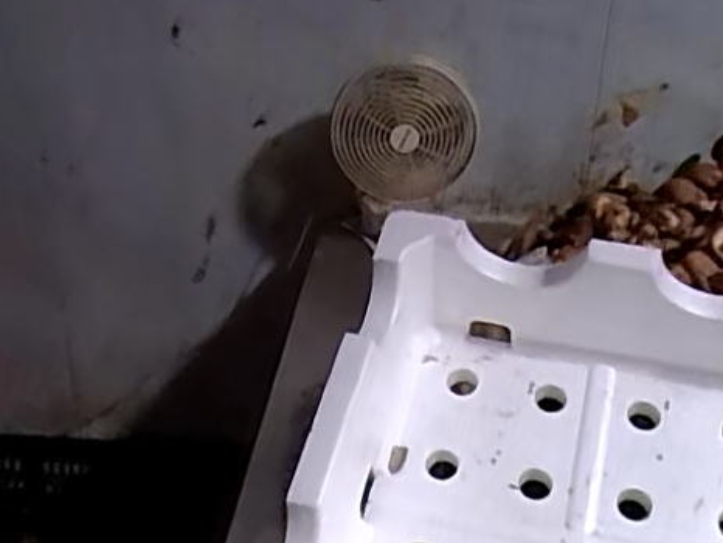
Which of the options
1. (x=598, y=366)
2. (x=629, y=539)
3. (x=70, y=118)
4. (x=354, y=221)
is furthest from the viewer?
(x=70, y=118)

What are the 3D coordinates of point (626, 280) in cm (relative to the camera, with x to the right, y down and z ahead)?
(22.4, 0.7, 75.8)

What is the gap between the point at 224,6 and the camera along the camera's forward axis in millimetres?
1395

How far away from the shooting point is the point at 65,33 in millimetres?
1493

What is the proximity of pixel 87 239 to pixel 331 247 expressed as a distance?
1.608ft

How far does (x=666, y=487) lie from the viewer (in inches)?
29.82

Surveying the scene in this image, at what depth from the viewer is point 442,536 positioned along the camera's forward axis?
748 mm

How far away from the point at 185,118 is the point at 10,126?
1.093ft

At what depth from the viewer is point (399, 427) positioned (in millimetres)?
801

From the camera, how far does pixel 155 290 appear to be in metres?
1.580

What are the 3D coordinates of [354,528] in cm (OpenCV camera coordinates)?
(-0.6, 21.3, 75.2)

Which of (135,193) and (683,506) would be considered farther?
(135,193)

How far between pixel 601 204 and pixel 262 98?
550 mm

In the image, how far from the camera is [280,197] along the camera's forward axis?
143.5 centimetres

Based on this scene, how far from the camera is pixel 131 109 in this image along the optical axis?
59.84 inches

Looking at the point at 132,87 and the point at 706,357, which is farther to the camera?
the point at 132,87

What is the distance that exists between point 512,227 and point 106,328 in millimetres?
744

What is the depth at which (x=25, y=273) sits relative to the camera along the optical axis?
5.402 feet

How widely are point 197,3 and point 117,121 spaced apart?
26.3cm

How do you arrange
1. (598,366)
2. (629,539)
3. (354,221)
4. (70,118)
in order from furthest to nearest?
(70,118) → (354,221) → (598,366) → (629,539)

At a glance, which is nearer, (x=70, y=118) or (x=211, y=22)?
(x=211, y=22)

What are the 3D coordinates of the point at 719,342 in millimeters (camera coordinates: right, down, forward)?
(310, 61, 773)

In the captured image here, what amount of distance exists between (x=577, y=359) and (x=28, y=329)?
1.162 metres
